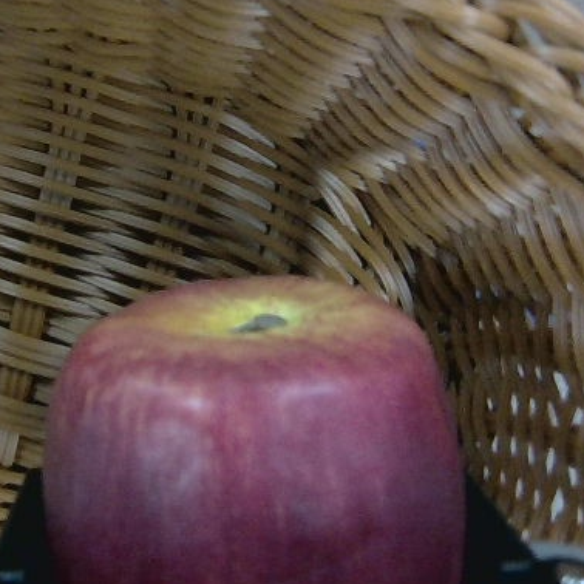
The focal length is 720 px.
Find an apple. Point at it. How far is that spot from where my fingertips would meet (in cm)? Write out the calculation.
Where the fingertips would meet: at (241, 493), depth ~ 16.0 cm
Apple: at (252, 447), depth ~ 11.2 cm
Forward = object depth - fingertip depth = 11.2 - 16.0 = -4.8 cm
Right of the fingertips ~ -0.2 cm
Down from the fingertips ~ -2.4 cm
Straight-line distance = sqrt(forward**2 + right**2 + down**2) = sqrt((-4.8)**2 + (-0.2)**2 + (-2.4)**2) = 5.4 cm
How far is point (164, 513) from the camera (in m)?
0.112
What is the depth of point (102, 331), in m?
0.139
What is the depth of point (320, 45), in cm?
15.2
